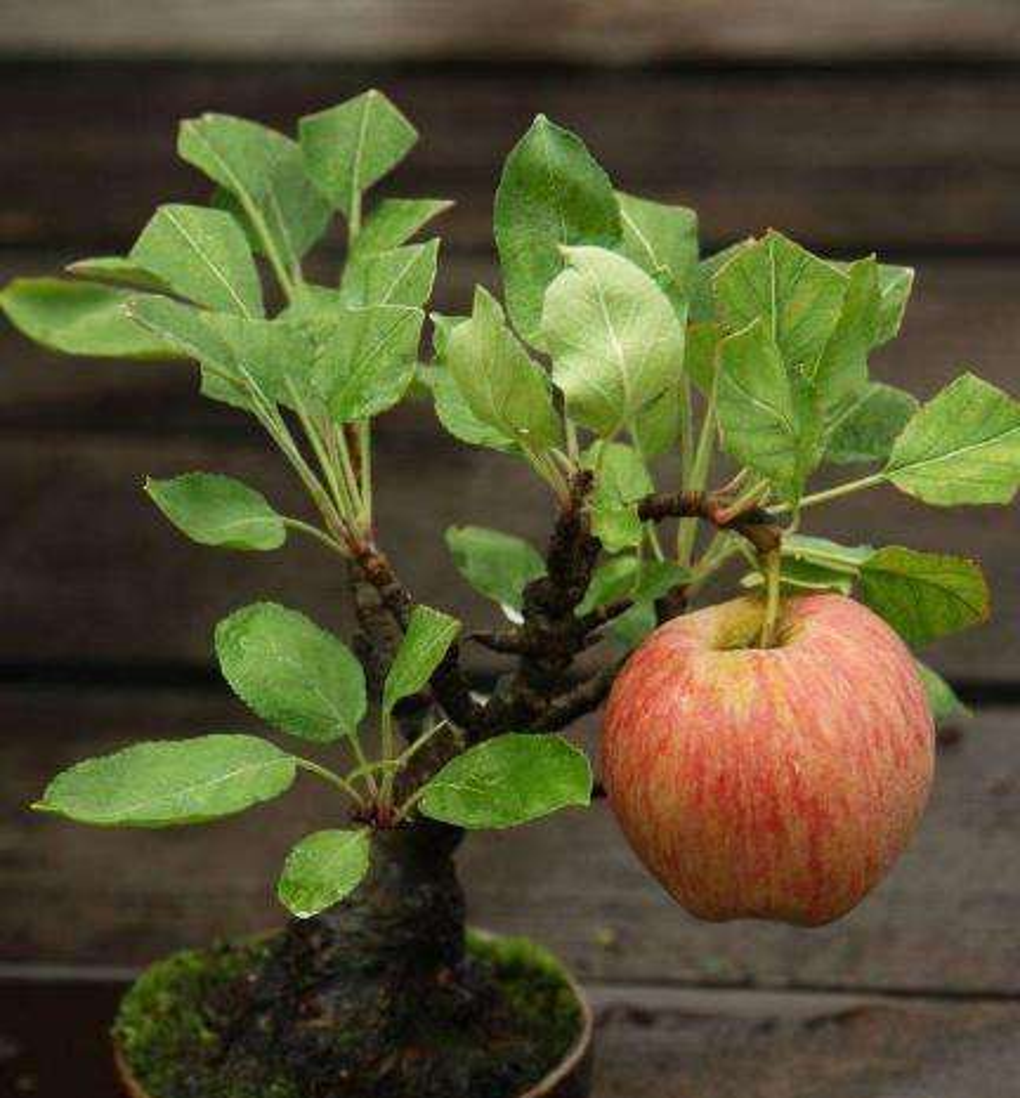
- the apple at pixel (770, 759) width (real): 72 millimetres
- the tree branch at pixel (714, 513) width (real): 6 millimetres
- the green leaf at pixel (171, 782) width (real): 18 millimetres
